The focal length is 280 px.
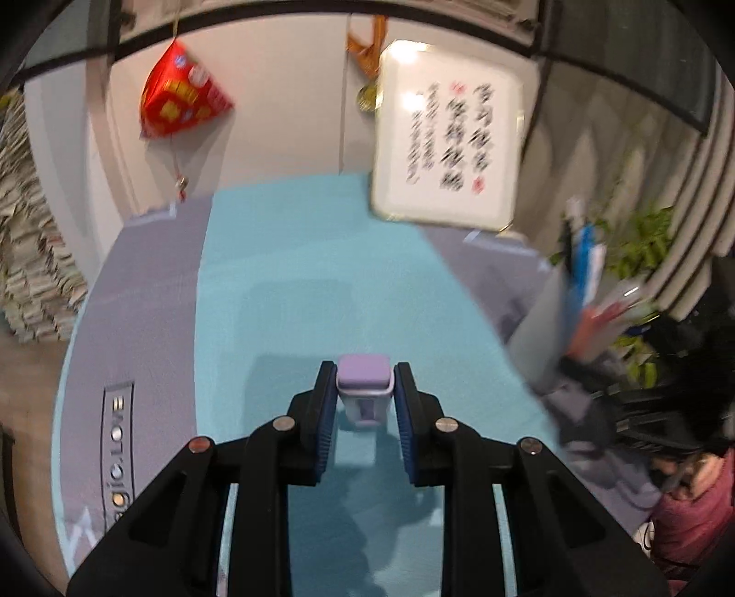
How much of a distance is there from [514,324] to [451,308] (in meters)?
0.065

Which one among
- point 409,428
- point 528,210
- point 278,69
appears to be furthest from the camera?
point 528,210

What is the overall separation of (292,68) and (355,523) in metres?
0.656

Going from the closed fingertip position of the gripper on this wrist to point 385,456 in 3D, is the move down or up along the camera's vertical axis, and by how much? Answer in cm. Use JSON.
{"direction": "down", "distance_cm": 6.4}

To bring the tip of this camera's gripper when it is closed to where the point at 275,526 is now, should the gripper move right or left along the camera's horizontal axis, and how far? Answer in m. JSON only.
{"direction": "left", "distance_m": 0.019}

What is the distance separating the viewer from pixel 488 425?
174mm

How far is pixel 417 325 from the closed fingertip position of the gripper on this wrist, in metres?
0.110

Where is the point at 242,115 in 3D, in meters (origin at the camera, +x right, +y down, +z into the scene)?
(-0.256, -0.374, 0.437)

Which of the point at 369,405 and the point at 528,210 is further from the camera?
the point at 528,210

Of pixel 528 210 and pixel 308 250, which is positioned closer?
pixel 308 250

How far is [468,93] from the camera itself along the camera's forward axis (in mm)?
269

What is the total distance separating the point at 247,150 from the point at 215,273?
15.61 inches

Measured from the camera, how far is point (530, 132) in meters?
0.657

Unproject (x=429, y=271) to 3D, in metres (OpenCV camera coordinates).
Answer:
(0.060, -0.029, 0.278)

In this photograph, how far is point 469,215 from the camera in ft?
1.092

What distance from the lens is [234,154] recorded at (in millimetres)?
496

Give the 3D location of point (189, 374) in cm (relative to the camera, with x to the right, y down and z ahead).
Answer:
(-13.8, 5.8, 18.0)

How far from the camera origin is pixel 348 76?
440 millimetres

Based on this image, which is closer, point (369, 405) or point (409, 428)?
point (409, 428)

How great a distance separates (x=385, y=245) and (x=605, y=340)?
0.755ft

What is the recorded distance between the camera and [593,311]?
13.3 centimetres

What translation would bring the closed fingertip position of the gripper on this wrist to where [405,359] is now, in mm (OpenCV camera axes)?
(28, 10, 79)

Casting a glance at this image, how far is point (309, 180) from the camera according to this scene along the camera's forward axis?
0.399m

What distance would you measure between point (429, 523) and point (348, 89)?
66.5 cm

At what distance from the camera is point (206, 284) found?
0.791 ft

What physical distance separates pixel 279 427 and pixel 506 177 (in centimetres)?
37.3

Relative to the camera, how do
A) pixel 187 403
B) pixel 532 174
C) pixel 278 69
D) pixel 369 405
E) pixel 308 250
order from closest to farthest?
pixel 369 405
pixel 187 403
pixel 308 250
pixel 278 69
pixel 532 174
